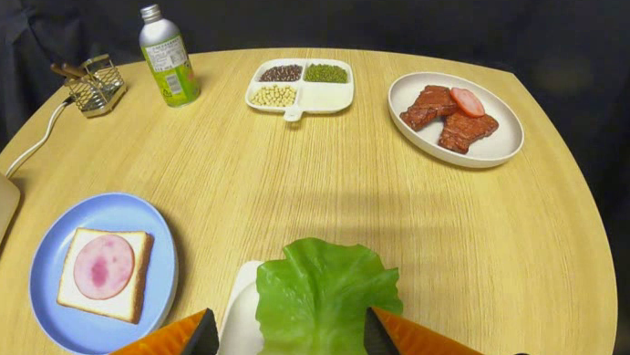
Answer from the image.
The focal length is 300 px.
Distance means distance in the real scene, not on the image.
The distance separating pixel x=59, y=135 and pixel x=54, y=281 is roughly 38 cm.
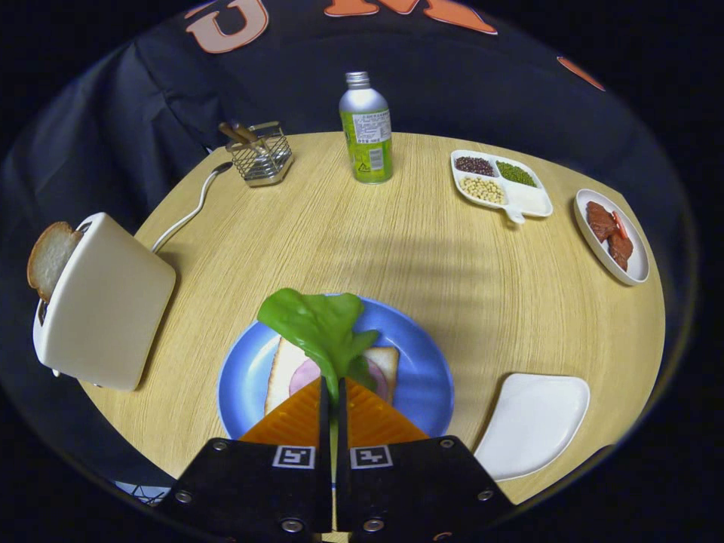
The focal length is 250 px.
The distance separating pixel x=206, y=402 and pixel x=259, y=406 is roughly 8 cm.
